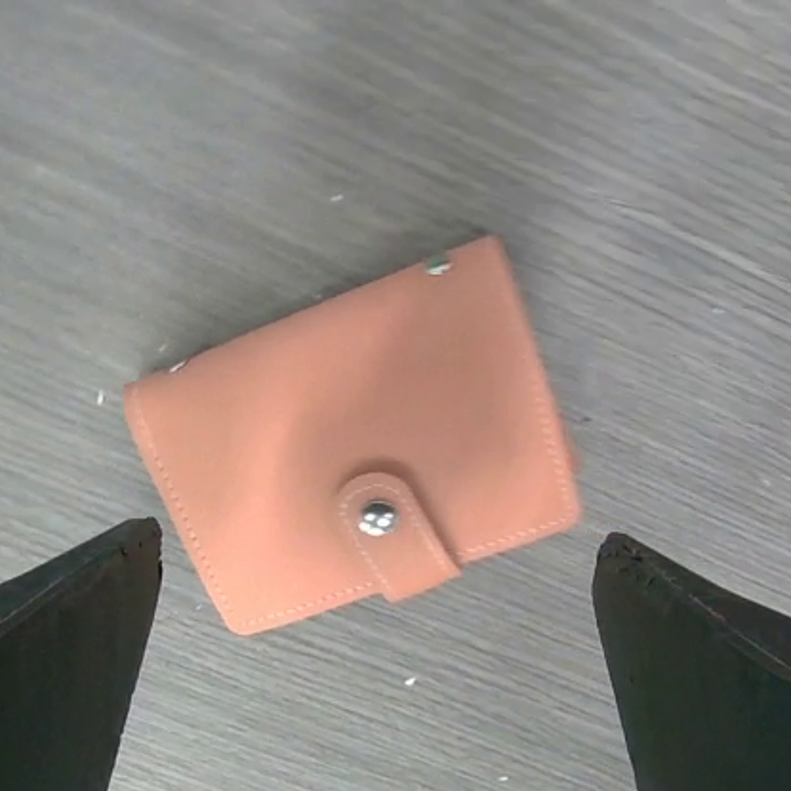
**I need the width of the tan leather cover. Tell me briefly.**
My estimate is 4.1 inches.

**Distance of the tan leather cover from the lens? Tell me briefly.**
Depth: 7.4 inches.

